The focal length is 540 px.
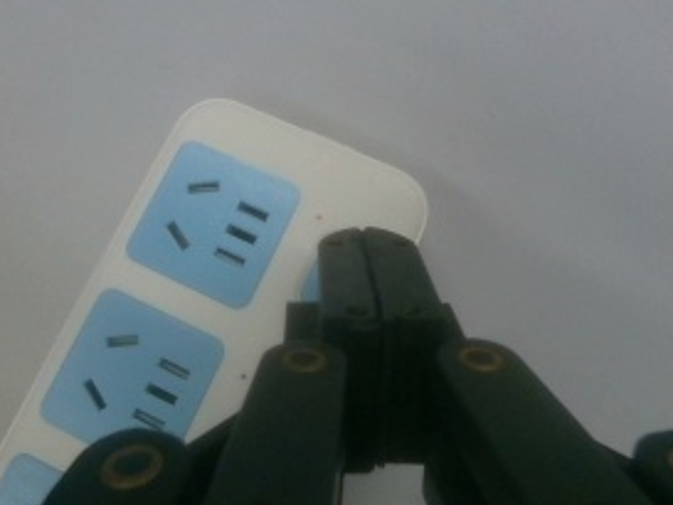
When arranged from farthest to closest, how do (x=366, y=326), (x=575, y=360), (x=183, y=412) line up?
(x=575, y=360) → (x=183, y=412) → (x=366, y=326)

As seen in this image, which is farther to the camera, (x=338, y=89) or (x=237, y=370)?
(x=338, y=89)

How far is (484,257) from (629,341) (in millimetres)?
47

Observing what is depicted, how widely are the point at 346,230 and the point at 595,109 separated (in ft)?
0.316

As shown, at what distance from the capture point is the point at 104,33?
0.569 ft

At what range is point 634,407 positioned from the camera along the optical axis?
0.507ft

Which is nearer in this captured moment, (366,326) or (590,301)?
(366,326)

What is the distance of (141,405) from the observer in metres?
0.124

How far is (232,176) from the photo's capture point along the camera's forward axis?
13.5 cm

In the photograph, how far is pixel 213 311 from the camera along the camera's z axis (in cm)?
12.8

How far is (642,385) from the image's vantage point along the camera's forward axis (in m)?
0.156

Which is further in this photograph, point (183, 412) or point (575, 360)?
point (575, 360)

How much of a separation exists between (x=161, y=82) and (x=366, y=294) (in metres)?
0.120

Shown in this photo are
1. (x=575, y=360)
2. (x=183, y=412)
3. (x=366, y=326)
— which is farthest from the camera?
(x=575, y=360)

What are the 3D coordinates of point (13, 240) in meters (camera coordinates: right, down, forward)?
(-0.100, -0.004, 0.160)

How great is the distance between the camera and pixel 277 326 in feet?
0.419

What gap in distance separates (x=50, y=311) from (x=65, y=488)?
4.67 inches

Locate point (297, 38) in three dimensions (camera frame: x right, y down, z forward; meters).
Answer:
(-0.013, -0.071, 0.174)

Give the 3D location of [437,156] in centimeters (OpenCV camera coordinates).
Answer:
(3.1, -3.0, 16.7)

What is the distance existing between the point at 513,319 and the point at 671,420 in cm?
5.0

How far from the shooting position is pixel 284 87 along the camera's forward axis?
17.1cm

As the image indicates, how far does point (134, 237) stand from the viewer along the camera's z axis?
13.1 centimetres
